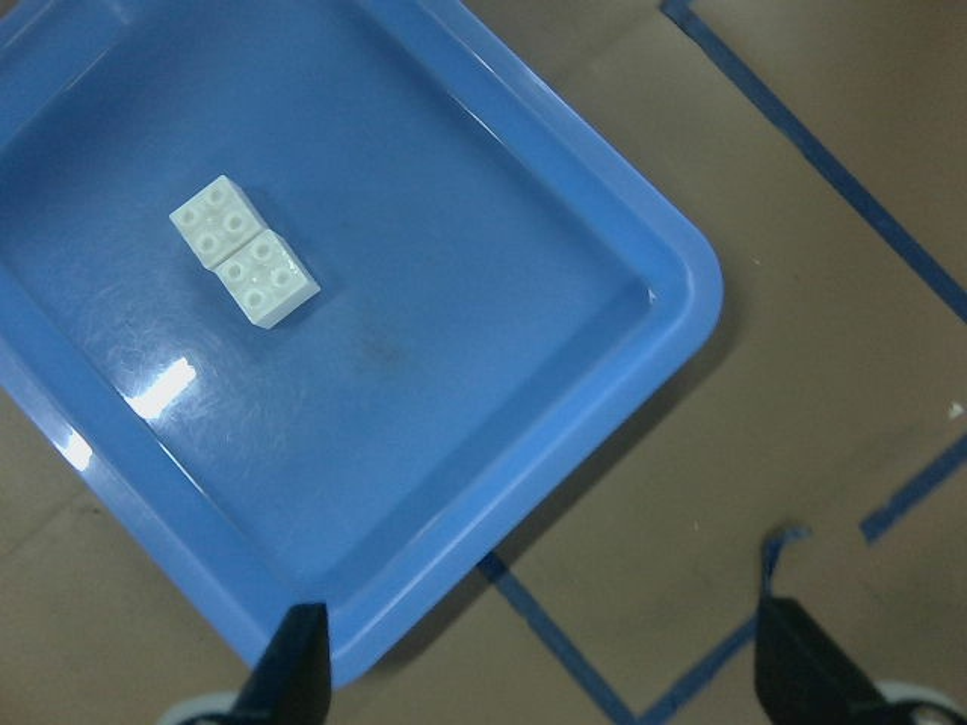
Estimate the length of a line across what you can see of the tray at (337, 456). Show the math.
True size ≈ 26.3 cm
Edges: (68, 458), (497, 41)
Size in the image = √((497 − 68)² + (458 − 41)²) = 598 px
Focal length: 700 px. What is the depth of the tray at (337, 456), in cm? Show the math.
Depth = focal length × true size / size in the image = 700 × 26.3 / 598 = 30.8 cm
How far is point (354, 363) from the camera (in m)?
0.331
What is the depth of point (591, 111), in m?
0.332
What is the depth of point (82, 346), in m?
0.343
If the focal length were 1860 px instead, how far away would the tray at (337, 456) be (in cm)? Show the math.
Depth = focal length × true size / size in the image = 1860 × 26.3 / 598 = 81.8 cm
